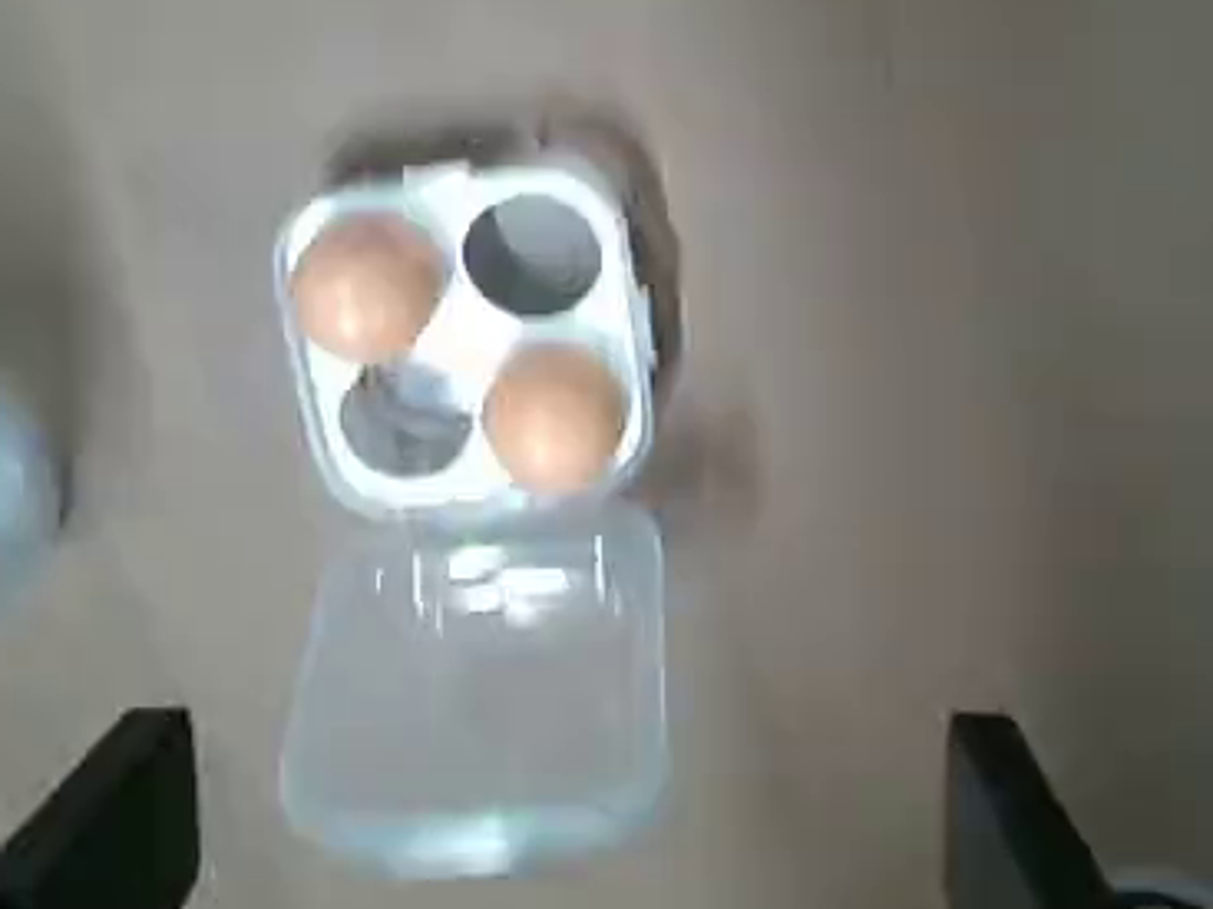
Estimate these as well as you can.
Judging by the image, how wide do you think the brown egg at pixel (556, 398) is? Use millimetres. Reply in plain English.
Somewhere near 42mm.
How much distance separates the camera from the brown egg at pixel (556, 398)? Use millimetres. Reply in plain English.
The camera is 374mm from the brown egg at pixel (556, 398).
